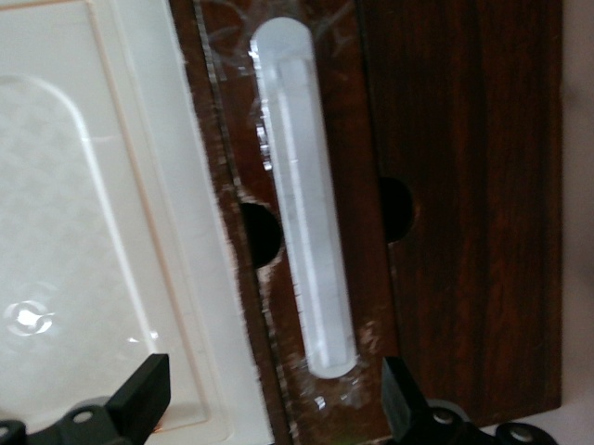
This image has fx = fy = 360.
> Please verify whether the lens is less than 0.1 m from point x=37, y=402. Yes or no?
No
> Taking 0.5 m as the threshold, is point x=309, y=414 beyond it from the camera? Yes or no?
No
> How far from the camera would you say point x=107, y=146 is?
0.200 m
> Estimate the distance that separates point x=107, y=146 and point x=335, y=15.
0.141 m
> From the viewpoint of this shot, is point x=363, y=44 under 0.075 m away? Yes or no?
No
